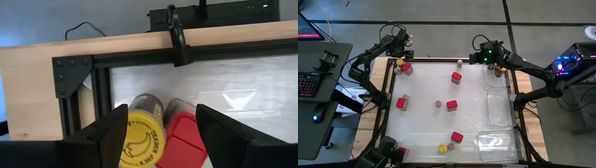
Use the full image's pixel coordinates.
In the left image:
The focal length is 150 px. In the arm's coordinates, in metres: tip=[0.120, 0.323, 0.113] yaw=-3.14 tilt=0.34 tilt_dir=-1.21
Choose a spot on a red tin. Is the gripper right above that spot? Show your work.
Red tin: at (186, 139)
Where the gripper would land: (166, 95)
Error right in the image ≈ 0.020 m
Error up in the image ≈ -0.037 m
Image right, in the arm's axes = (cos(yaw), sin(yaw)) = (cos(-3.14), sin(-3.14)) = (-1.000, -0.002)
Image up, in the arm's axes = (-sin(yaw), cos(yaw)) = (0.002, -1.000)
Move = error right · image right + error up · image up = 0.020 · (-1.000, -0.002) + (-0.037) · (0.002, -1.000) = (-0.020, 0.037) m
New position = tip + move = (0.120, 0.323) + (-0.020, 0.037) = (0.100, 0.360) m
Length of the move = √((-0.020)² + 0.037²) = 0.042 m
Lined up (within 0.02 m)? 0.042 ≥ 0.02, so no
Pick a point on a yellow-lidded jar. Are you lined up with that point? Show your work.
Yellow-lidded jar: at (141, 138)
Where the gripper would land: (166, 95)
Error right in the image ≈ -0.019 m
Error up in the image ≈ -0.025 m
Image right, in the arm's axes = (cos(yaw), sin(yaw)) = (cos(-3.14), sin(-3.14)) = (-1.000, -0.002)
Image up, in the arm's axes = (-sin(yaw), cos(yaw)) = (0.002, -1.000)
Move = error right · image right + error up · image up = -0.019 · (-1.000, -0.002) + (-0.025) · (0.002, -1.000) = (0.019, 0.025) m
New position = tip + move = (0.120, 0.323) + (0.019, 0.025) = (0.139, 0.348) m
Length of the move = √(0.019² + 0.025²) = 0.031 m
Lined up (within 0.02 m)? 0.031 ≥ 0.02, so no
